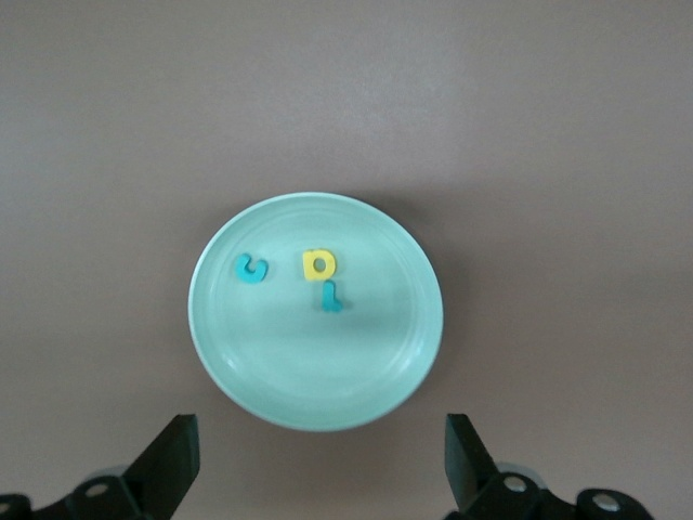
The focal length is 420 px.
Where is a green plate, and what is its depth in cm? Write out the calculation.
Position in the image: (321, 354)
Endpoints: (188, 312), (442, 312)
Apparent span = 442 - 188 = 254 px
True span ≈ 19.6 cm
Distance from the camera = focal length × true span / apparent span = 420 × 19.6 / 254 = 32.4 cm
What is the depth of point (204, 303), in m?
0.327
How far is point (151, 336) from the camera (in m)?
0.359
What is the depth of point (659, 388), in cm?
36.3
